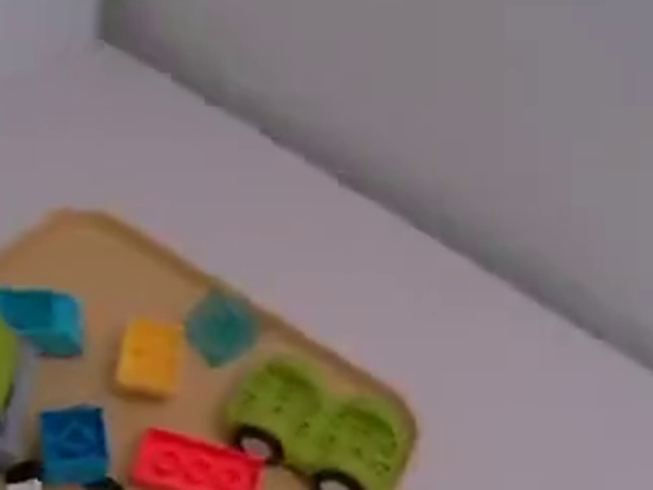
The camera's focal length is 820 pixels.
(1) Depth estimate for the red brick seen at x=195, y=470, please.
Solution: About 40.6 centimetres.
(2) So how far away from us is the yellow brick seen at x=149, y=357 in this picture?
Solution: About 43.5 centimetres.
(3) How far off is the point at x=53, y=426 from whoever took this picture?
Solution: About 38.3 centimetres.
(4) Give me the range from the camera to the point at x=222, y=105.
Solution: About 69.2 centimetres.
(5) I need the actual distance from the red brick seen at x=195, y=470 to the yellow brick seen at x=149, y=357, not the on-screen one.
Solution: About 6.8 centimetres.
(6) For this image, is the point at x=122, y=178 less than 100 centimetres away from the camera? True or false?
Solution: True.
